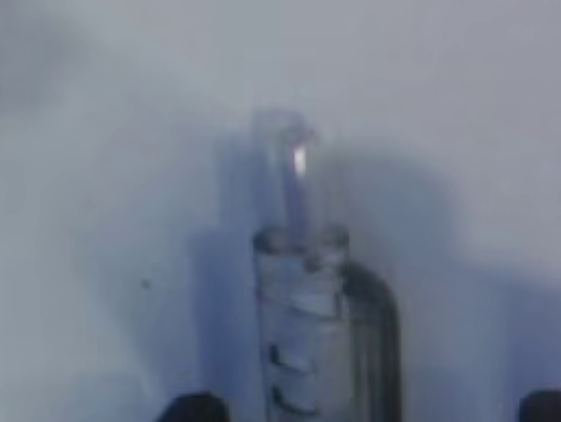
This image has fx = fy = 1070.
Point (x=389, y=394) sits 11.7 centimeters from the camera.
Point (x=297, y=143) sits 11.4 centimeters from the camera.
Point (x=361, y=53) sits 11.1 centimeters from the camera.
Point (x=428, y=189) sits 11.5 centimeters from the camera.
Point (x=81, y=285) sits 12.1 centimeters from the camera.
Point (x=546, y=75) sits 11.0 centimeters from the camera.
